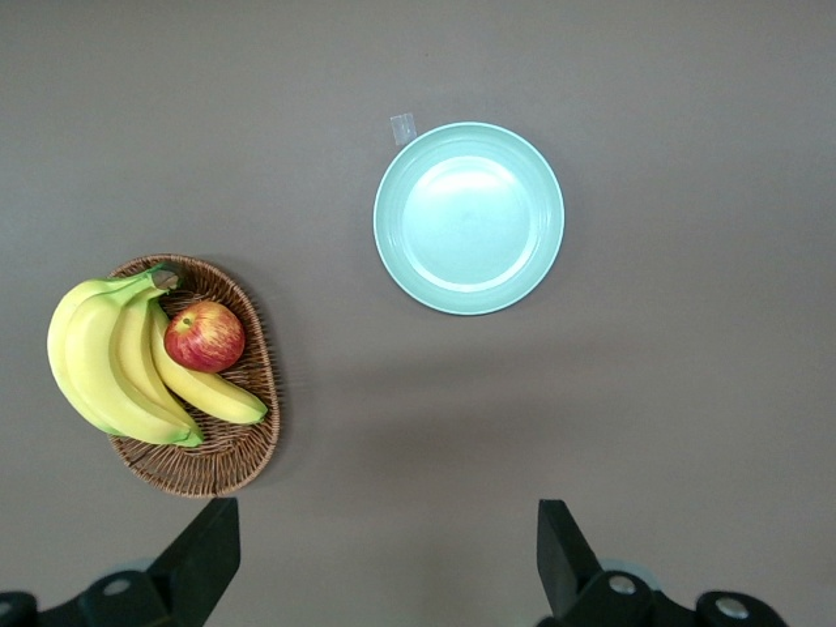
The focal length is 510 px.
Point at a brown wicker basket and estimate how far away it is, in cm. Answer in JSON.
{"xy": [237, 451], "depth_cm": 58.3}
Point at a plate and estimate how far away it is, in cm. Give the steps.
Location: (468, 203)
Edges: (468, 123), (468, 314)
Size in pixels = 314 − 123 = 191 px
Real size ≈ 19.7 cm
Depth = focal length × real size / size in pixels = 510 × 19.7 / 191 = 52.6 cm
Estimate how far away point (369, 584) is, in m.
0.620
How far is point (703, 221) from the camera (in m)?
0.540
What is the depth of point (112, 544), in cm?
62.6
